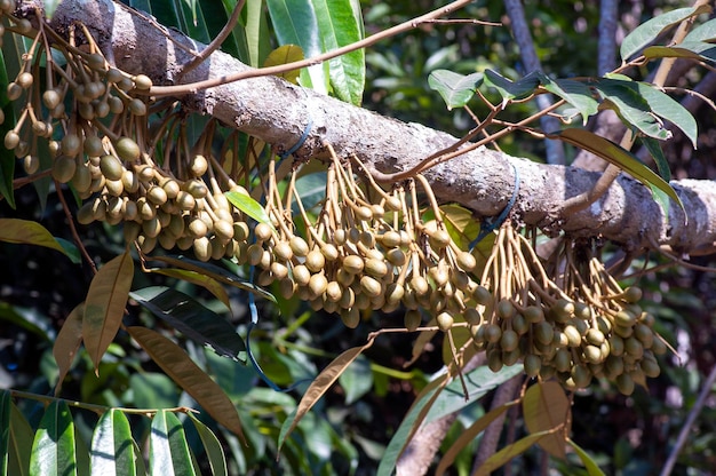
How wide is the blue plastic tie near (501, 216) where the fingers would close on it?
About 0.8 cm
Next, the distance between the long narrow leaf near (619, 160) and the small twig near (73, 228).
About 48.1 cm
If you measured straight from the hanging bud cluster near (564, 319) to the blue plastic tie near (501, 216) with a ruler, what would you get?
About 12.6 cm
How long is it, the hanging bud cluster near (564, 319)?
About 17.5 cm
